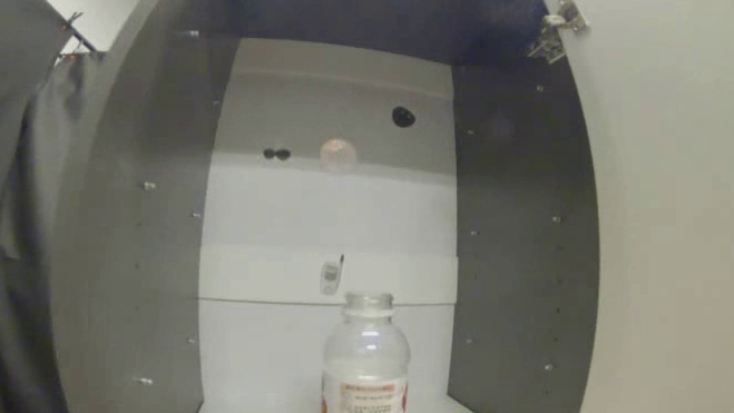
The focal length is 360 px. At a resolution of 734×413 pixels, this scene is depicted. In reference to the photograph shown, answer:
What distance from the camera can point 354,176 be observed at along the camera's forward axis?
1.634ft

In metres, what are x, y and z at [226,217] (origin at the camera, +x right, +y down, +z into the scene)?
(-0.182, 0.014, 0.437)

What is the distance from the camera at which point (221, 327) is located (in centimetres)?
40.3

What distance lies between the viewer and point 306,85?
1.674 feet

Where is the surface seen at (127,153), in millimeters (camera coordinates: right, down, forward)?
(-159, -45, 198)

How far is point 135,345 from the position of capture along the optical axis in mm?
206

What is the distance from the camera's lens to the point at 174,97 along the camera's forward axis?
0.27 m

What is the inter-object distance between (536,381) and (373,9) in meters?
0.56

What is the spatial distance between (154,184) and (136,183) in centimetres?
3.6

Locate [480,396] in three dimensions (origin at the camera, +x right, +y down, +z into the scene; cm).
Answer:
(15.0, 27.2, 37.7)

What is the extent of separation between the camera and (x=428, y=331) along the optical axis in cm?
47.4

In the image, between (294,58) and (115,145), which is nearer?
(115,145)

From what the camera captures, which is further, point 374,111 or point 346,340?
point 374,111

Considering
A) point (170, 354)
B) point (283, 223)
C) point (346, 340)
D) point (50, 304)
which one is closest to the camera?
point (50, 304)

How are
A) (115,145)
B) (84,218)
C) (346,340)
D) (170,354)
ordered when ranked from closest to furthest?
(84,218)
(115,145)
(346,340)
(170,354)

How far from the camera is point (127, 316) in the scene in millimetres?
200

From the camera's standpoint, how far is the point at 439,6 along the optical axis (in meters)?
0.41

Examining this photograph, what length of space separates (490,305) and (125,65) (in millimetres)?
450

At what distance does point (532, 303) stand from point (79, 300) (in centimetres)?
38.1

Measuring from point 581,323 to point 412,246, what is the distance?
278 millimetres

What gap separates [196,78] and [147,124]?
13.3 centimetres

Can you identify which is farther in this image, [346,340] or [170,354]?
[170,354]

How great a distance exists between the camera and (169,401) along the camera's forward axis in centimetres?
25.6
